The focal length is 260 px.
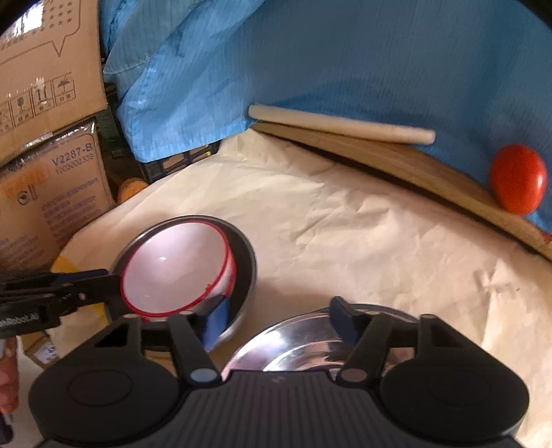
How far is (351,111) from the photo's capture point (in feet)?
0.948

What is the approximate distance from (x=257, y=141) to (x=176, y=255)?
0.226 meters

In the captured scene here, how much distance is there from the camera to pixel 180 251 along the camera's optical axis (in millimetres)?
176

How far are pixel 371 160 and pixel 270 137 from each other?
14.8 cm

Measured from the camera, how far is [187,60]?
7.68 inches

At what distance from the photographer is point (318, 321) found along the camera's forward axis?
0.164 metres

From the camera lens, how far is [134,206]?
259 millimetres

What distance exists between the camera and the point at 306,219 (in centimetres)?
27.6

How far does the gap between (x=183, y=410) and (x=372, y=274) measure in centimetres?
21.1

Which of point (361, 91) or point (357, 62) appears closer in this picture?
point (357, 62)

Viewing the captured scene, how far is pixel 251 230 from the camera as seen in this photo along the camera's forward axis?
26.5 cm

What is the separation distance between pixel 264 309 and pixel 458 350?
162 mm

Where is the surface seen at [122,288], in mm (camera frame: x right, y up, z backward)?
(-110, -36, -153)

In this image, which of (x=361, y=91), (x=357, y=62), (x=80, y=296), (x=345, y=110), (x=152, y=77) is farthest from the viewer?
(x=345, y=110)

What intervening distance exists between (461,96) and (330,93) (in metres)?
0.163

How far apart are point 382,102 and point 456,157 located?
0.367 feet

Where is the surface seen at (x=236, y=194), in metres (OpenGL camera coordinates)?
(-0.052, 0.054, -0.305)

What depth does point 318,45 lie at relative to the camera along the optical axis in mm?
235

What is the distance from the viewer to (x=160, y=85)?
0.210 metres

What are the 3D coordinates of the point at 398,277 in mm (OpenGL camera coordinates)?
(112, -37, -219)

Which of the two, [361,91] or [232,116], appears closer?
[361,91]

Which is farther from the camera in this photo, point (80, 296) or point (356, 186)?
point (356, 186)

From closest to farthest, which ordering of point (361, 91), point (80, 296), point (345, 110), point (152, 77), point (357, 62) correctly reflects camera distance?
point (80, 296) < point (152, 77) < point (357, 62) < point (361, 91) < point (345, 110)
